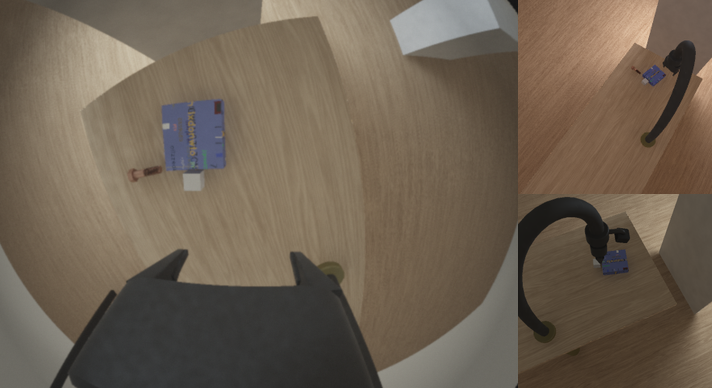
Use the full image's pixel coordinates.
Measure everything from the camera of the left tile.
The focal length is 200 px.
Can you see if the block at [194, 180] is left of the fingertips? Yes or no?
yes
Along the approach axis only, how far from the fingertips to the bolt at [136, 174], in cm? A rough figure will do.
25 cm
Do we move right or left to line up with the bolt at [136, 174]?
left
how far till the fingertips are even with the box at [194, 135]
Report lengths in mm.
235 mm
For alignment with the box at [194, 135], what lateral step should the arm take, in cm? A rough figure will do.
left 9 cm
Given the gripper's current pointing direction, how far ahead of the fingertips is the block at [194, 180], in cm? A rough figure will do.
24 cm
